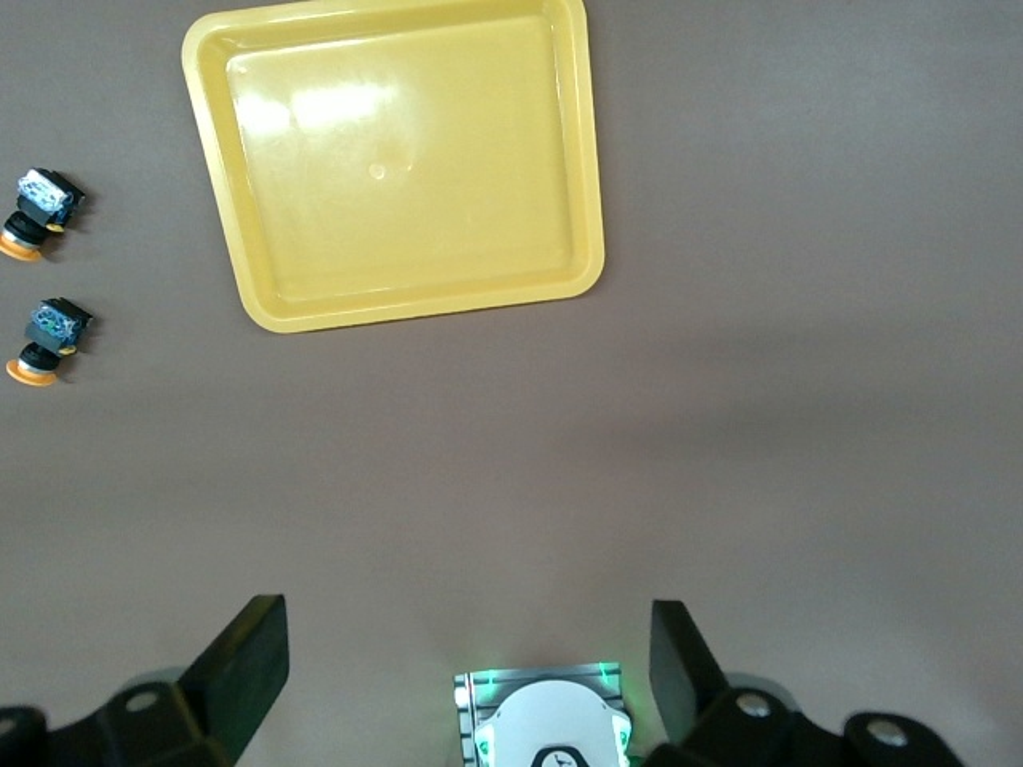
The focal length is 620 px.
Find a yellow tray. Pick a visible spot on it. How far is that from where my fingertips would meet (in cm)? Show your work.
Where the fingertips would meet: pixel (474, 611), depth ≈ 16.4 cm
Yellow tray: pixel (400, 147), depth ≈ 55.6 cm
Forward = object depth - fingertip depth = 55.6 - 16.4 = 39.2 cm
Right of the fingertips ≈ -9.3 cm
Down from the fingertips ≈ -27.5 cm
Straight-line distance = sqrt(forward^2 + right^2 + down^2) = sqrt(39.2^2 + (-9.3)^2 + (-27.5)^2) = 48.8 cm
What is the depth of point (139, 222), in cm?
57.1
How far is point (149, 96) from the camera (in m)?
0.540
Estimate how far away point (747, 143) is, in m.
0.562
